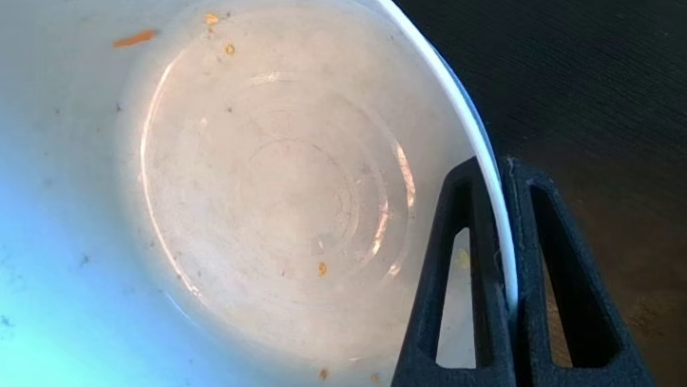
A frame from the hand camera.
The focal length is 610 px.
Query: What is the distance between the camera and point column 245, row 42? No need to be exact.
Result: 16 cm.
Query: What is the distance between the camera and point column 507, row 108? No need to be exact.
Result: 20 cm.
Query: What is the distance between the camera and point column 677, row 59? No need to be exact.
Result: 18 cm.
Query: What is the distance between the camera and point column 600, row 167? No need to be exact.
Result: 19 cm.
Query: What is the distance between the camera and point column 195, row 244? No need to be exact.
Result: 17 cm.
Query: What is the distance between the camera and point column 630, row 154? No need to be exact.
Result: 19 cm.
